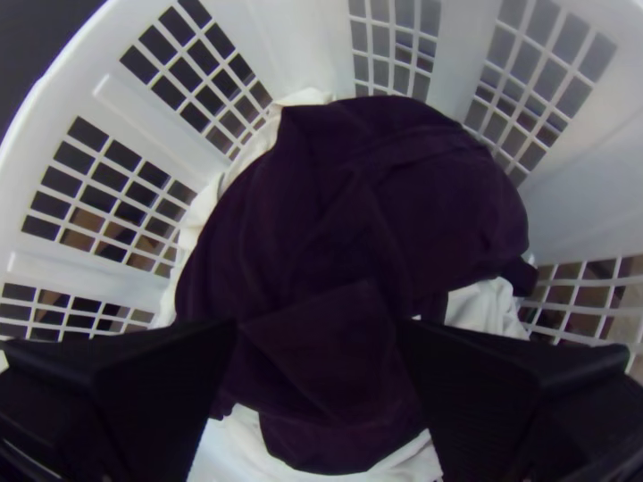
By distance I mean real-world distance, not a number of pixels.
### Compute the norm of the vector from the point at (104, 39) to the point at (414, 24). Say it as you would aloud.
Twenty-three centimetres.

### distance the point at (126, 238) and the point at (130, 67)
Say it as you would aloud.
Fifteen centimetres.

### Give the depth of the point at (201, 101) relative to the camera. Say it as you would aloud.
Twenty-four centimetres.

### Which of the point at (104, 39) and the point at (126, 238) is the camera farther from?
The point at (126, 238).

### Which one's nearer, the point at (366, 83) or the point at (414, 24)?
The point at (414, 24).

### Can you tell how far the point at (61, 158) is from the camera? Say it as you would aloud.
Sixteen centimetres.

